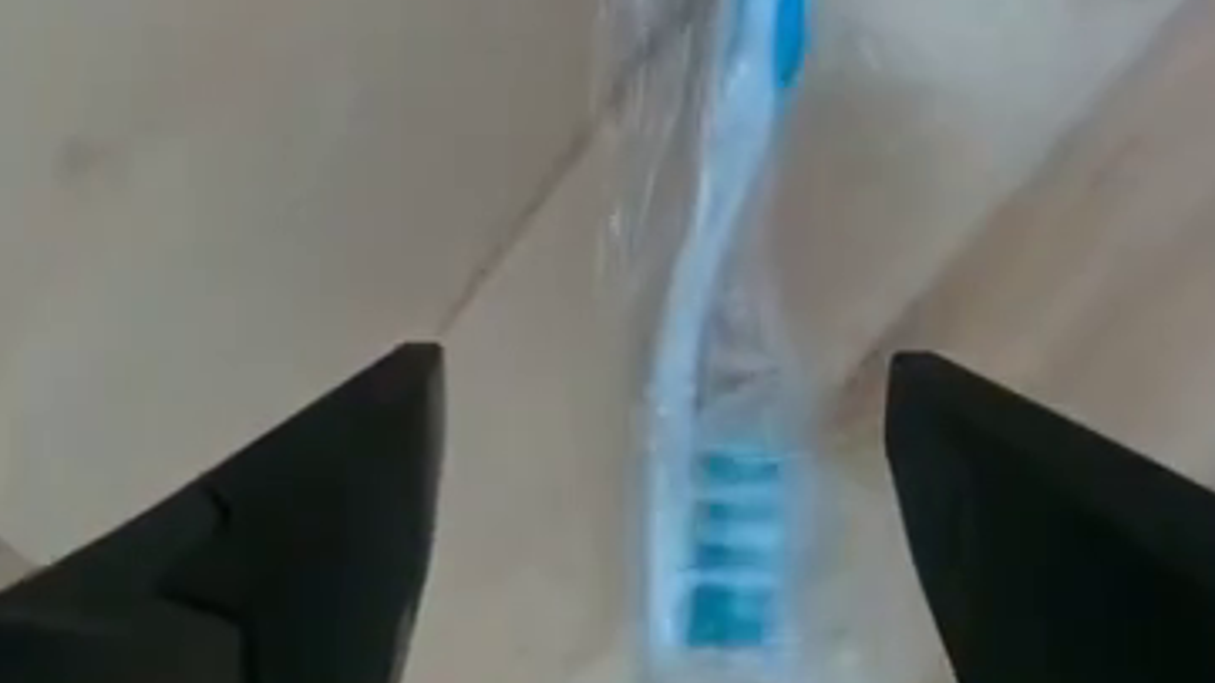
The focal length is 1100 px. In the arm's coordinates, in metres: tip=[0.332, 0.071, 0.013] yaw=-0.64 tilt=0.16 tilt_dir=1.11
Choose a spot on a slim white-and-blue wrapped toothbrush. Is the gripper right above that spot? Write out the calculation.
Slim white-and-blue wrapped toothbrush: pixel (738, 132)
Where the gripper would land: (654, 313)
Gap right in the picture ≈ 0.009 m
Gap up in the picture ≈ 0.023 m
Picture right, in the arm's axes = (cos(yaw), sin(yaw)) = (cos(-0.64), sin(-0.64)) = (0.802, -0.597)
Picture up, in the arm's axes = (-sin(yaw), cos(yaw)) = (0.597, 0.802)
Move = gap right × picture right + gap up × picture up = 0.009 × (0.802, -0.597) + 0.023 × (0.597, 0.802) = (0.021, 0.013) m
Target = tip + move = (0.332, 0.071) + (0.021, 0.013) = (0.353, 0.084) m
Length of the move = √(0.021² + 0.013²) = 0.025 m
Lined up (within 0.02 m)? 0.025 ≥ 0.02, so no
